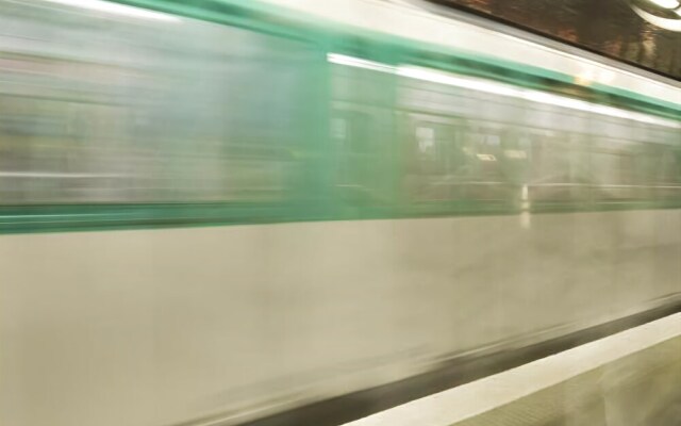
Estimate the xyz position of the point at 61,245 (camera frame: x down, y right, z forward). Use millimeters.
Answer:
(107, -921, 2258)

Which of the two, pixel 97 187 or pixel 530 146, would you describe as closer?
pixel 97 187

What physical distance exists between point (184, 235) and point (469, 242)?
174 cm

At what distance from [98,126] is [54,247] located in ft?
1.43

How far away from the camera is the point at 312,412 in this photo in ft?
9.86

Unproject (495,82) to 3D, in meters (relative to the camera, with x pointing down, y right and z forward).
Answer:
(-0.74, 0.88, 3.87)

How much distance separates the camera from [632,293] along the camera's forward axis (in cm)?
534

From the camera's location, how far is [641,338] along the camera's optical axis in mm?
4988

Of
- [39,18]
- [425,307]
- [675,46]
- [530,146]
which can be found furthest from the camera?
[675,46]

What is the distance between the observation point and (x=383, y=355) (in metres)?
3.33

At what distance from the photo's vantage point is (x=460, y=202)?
3680 millimetres

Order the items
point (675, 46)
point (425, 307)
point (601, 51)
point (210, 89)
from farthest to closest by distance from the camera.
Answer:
point (675, 46) > point (601, 51) > point (425, 307) > point (210, 89)

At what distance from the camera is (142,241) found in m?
2.46

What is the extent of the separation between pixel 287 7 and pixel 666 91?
413cm

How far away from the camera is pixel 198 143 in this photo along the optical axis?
103 inches

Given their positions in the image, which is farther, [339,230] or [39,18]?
[339,230]

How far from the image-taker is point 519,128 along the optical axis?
4.07 m

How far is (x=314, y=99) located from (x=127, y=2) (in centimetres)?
89

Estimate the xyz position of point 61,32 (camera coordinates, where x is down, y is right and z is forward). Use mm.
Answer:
(-597, -925, 2268)

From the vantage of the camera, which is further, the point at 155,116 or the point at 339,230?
the point at 339,230

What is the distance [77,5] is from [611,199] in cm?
397

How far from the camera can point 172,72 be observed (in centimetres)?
254

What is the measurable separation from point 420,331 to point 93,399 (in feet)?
5.60
